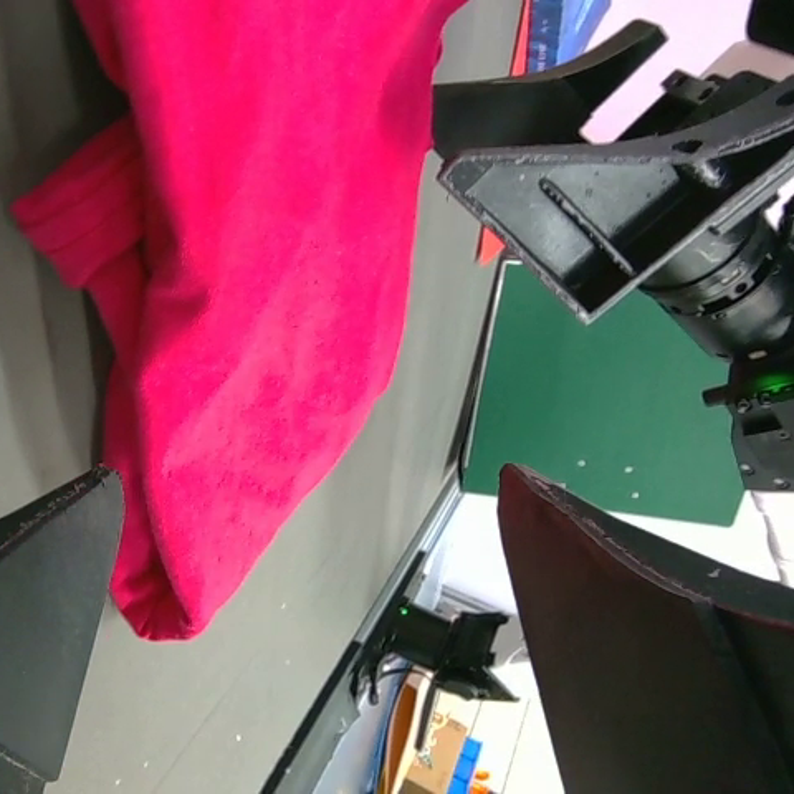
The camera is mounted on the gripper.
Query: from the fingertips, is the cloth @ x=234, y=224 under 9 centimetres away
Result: yep
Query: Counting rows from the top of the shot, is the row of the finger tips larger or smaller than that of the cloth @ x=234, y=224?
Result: larger
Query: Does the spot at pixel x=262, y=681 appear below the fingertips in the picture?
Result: yep
